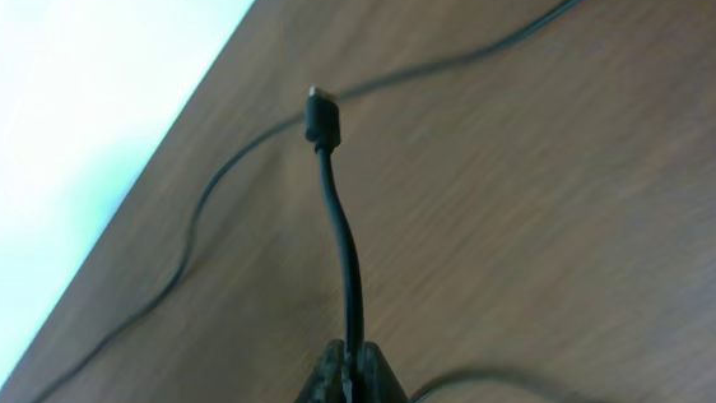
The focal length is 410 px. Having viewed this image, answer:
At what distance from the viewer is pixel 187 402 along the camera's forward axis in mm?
288

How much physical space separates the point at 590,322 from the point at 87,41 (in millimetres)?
331

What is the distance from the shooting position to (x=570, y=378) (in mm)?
184

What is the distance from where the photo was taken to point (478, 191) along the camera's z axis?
0.22 m

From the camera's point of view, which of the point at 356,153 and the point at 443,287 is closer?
the point at 443,287

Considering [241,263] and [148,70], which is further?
[148,70]

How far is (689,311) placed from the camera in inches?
6.64

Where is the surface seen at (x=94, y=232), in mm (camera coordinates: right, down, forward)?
(-236, 28, 367)

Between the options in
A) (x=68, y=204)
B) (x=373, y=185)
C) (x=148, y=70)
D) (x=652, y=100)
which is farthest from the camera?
(x=68, y=204)

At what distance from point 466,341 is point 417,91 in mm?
141

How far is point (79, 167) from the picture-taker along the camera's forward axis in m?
0.32

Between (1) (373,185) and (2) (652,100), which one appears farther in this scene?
(1) (373,185)

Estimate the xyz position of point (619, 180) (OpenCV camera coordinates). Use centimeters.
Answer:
(11.9, -0.9, 18.8)

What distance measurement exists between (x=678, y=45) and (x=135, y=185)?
1.237ft

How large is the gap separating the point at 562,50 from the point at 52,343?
0.47 m

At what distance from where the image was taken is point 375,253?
239 millimetres

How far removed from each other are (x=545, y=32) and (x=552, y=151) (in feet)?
0.21

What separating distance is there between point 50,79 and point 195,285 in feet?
0.54

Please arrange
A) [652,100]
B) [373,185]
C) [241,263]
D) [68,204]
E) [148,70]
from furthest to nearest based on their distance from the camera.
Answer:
[68,204]
[148,70]
[241,263]
[373,185]
[652,100]

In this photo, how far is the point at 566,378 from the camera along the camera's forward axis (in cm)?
18.5

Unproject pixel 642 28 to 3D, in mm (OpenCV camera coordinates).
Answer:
(133, -81, 193)

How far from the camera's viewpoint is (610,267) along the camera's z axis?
184 millimetres

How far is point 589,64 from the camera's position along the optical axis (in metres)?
0.20
